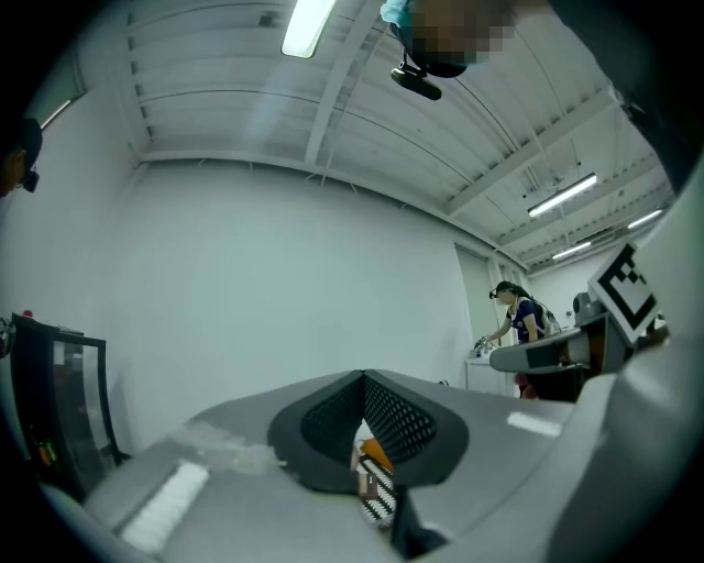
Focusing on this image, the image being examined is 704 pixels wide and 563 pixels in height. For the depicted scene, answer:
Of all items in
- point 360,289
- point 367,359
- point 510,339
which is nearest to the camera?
point 367,359

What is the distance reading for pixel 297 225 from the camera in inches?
51.76

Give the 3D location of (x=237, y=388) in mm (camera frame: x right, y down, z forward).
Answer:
(-764, 646, 801)

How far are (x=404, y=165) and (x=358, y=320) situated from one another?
5.539ft

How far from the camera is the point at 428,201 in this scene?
6.418ft

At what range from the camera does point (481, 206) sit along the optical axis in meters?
2.08

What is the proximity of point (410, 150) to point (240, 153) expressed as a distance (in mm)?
1637

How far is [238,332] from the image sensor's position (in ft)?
3.00

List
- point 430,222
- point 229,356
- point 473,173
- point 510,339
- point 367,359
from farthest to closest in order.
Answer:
point 510,339 → point 430,222 → point 473,173 → point 367,359 → point 229,356

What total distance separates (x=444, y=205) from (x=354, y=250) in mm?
1645

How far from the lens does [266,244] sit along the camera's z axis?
3.808 ft

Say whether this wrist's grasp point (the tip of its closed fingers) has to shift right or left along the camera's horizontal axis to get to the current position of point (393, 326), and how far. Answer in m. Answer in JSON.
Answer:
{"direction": "right", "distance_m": 0.284}

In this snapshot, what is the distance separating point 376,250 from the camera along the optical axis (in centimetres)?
158.3

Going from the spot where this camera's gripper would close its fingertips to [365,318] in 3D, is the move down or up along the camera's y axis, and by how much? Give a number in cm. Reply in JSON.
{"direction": "down", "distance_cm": 21.2}

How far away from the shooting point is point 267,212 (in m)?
1.23

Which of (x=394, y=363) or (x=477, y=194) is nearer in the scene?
(x=394, y=363)

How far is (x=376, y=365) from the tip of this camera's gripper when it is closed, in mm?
1271

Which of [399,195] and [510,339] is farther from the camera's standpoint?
[510,339]

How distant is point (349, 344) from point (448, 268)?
161.5 centimetres

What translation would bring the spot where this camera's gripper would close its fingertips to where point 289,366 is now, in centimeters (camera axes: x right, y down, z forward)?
(-46.6, 48.3, 87.6)

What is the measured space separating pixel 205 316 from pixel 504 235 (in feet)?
15.31

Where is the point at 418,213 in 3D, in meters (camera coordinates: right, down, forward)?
(0.809, -0.985, 2.113)

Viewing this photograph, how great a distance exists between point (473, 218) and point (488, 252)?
3.483 ft

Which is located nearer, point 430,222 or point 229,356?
point 229,356

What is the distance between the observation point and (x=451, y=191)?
1.89 metres

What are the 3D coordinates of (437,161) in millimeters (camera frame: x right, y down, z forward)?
(846, -1360, 1469)

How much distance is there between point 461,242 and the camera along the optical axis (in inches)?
98.46
